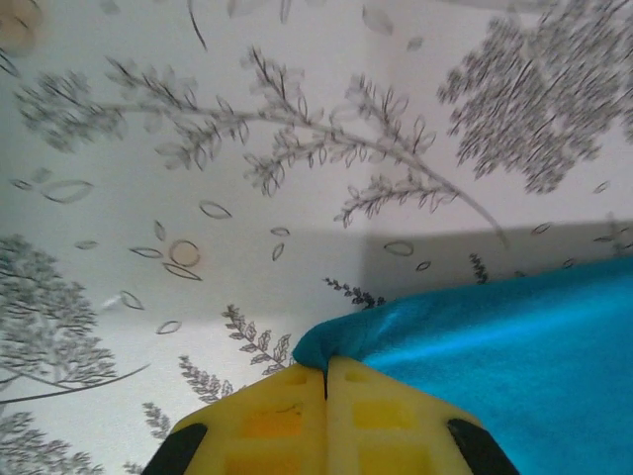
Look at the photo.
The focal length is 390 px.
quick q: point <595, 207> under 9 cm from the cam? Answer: No.
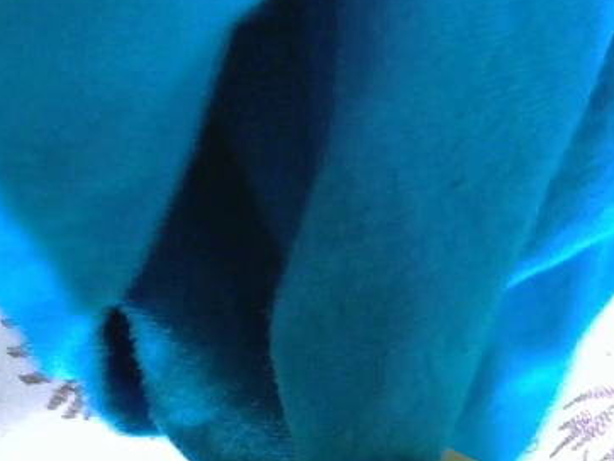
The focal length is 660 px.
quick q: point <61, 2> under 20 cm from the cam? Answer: Yes.
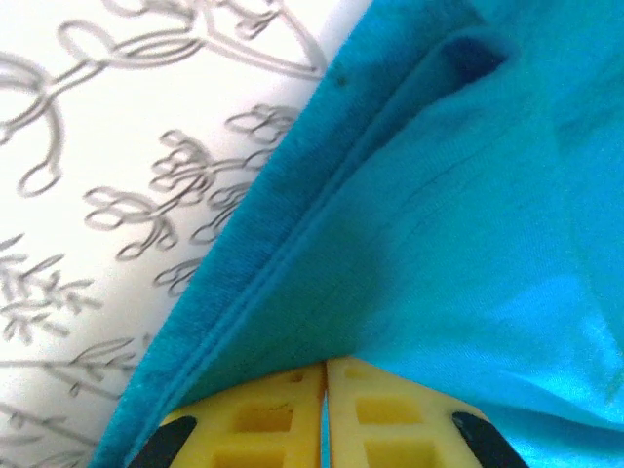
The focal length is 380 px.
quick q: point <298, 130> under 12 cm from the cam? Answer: Yes.
